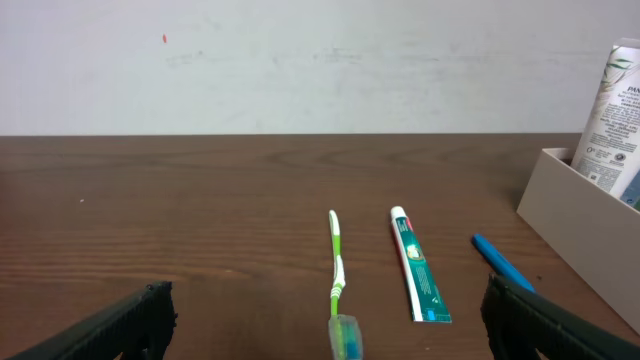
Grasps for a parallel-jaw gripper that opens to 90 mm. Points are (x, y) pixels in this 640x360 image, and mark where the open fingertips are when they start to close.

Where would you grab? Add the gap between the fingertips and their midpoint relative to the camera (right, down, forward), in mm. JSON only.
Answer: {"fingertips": [[387, 261], [428, 259]], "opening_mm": 43, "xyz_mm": [89, 82, 335]}

